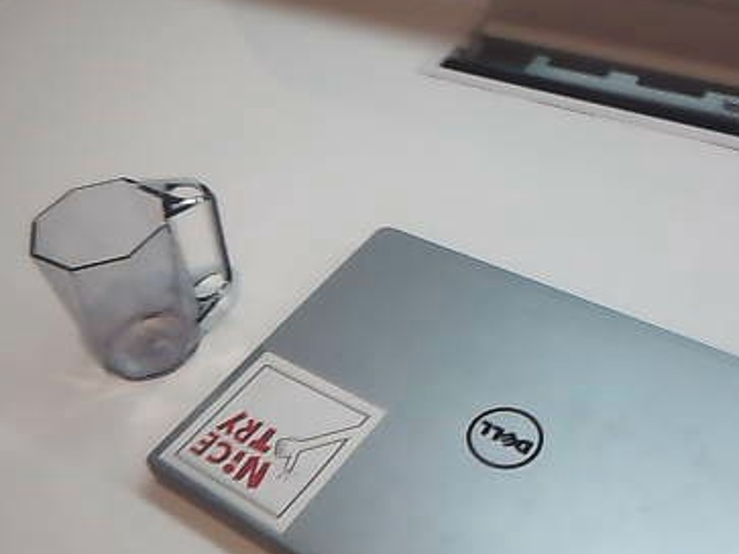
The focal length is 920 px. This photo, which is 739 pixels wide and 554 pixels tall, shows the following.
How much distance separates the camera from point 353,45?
2.781ft

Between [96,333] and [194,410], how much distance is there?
76mm

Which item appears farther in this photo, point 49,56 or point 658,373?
point 49,56

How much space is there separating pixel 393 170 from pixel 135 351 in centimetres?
25.1

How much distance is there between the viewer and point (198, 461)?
0.501 meters

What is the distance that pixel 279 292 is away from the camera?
622mm

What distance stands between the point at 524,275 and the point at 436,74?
28.3 cm

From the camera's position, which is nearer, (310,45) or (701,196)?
(701,196)

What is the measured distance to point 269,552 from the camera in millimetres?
473

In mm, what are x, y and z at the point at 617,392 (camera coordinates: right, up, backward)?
(135, -63, -499)

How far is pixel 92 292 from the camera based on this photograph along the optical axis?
0.517 meters

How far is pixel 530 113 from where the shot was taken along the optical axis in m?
0.738

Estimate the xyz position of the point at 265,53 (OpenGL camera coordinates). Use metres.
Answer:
(-0.095, 0.204, -0.857)

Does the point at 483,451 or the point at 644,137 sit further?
the point at 644,137

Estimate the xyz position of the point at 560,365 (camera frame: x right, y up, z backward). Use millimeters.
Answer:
(108, -50, -517)

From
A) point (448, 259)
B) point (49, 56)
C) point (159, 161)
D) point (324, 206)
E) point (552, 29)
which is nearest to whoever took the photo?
point (448, 259)

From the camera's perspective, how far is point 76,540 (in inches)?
19.57

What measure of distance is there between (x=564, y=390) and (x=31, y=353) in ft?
1.127

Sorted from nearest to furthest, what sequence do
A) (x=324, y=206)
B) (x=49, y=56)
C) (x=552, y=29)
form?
1. (x=324, y=206)
2. (x=552, y=29)
3. (x=49, y=56)

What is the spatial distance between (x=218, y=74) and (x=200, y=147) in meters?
0.112

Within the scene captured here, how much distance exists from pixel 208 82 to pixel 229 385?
38.4cm

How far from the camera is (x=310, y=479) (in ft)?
1.583

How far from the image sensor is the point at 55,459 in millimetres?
540
